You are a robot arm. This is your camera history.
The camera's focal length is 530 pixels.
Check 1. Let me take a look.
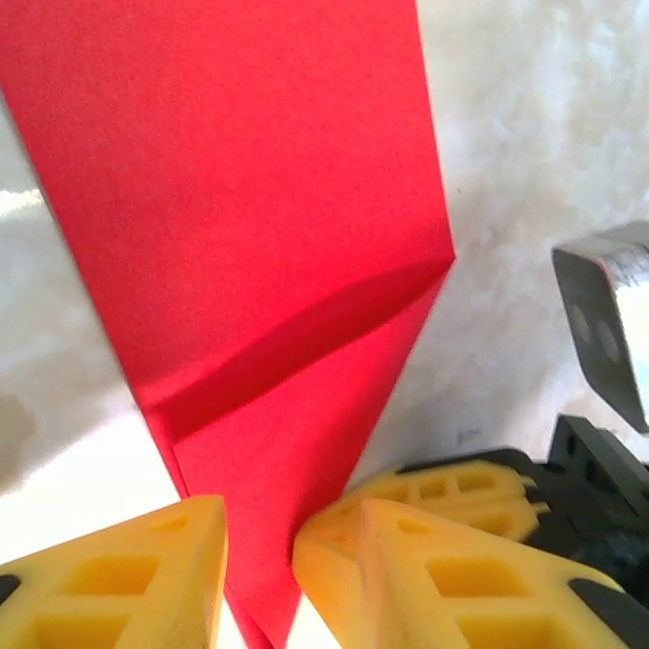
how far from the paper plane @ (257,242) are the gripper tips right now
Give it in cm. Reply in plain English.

Estimated at 6.1 centimetres.

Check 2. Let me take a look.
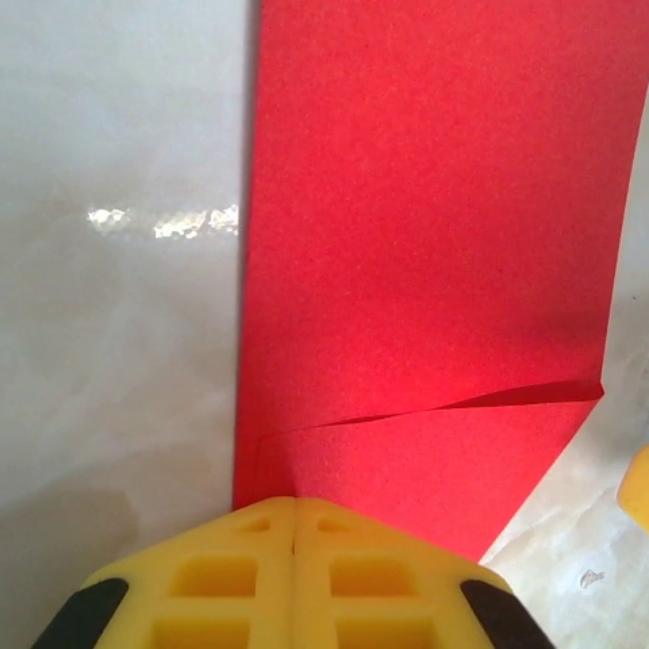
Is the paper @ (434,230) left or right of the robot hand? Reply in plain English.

Hmm, right.

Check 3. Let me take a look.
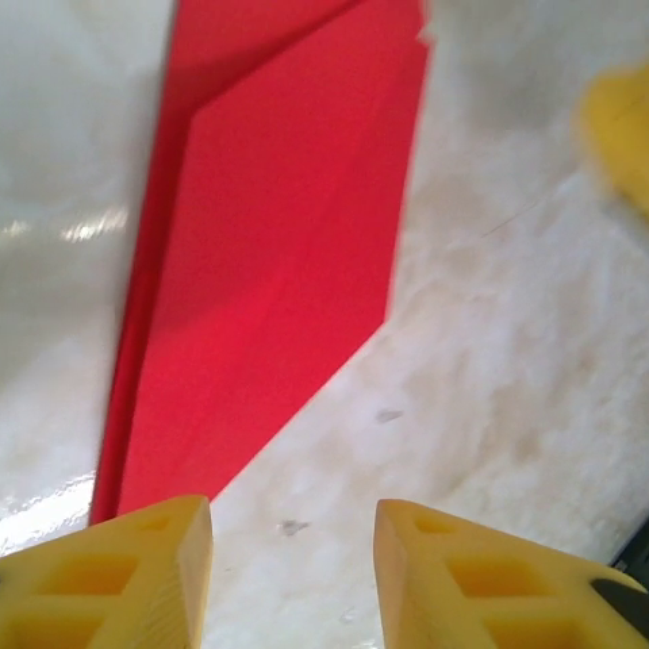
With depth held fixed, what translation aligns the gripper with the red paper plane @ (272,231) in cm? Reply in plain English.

Move 0.7 centimetres to the left and 3.0 centimetres up.

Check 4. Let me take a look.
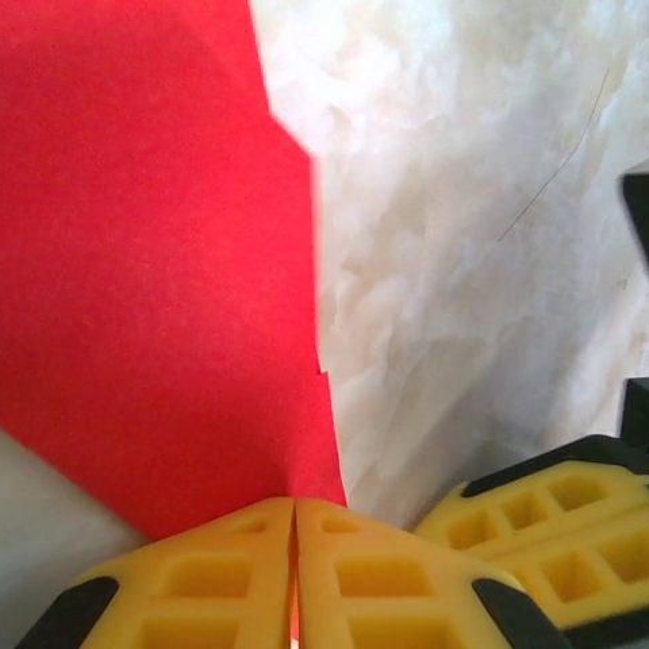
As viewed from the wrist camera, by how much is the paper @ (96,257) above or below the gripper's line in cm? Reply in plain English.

About 5.1 centimetres up.

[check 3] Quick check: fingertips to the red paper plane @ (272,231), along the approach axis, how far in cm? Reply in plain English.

About 8.1 centimetres, forward only.

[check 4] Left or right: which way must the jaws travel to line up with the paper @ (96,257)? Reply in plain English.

From what I can see, left.

